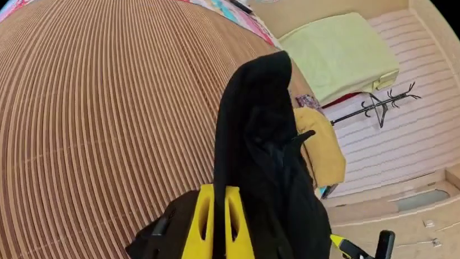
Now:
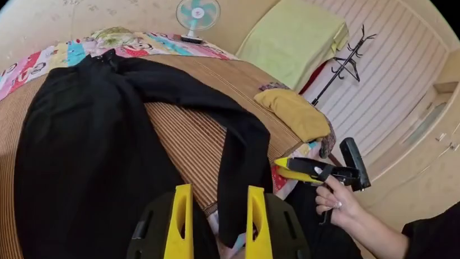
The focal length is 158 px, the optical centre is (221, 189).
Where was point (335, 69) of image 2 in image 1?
[366, 104]
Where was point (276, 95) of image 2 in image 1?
[314, 119]
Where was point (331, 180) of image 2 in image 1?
moved
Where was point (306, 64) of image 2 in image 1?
[342, 86]
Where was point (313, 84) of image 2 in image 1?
[338, 105]
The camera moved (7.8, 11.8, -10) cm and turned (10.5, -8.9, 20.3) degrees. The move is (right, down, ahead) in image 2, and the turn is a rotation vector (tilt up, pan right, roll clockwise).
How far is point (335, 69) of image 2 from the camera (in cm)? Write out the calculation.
Same point in image 1: (366, 104)
Lens distortion: too large to triangulate
Depth ≈ 129.6 cm
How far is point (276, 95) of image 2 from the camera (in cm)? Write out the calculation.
Same point in image 1: (314, 119)
Lens distortion: too large to triangulate
Depth ≈ 57.7 cm
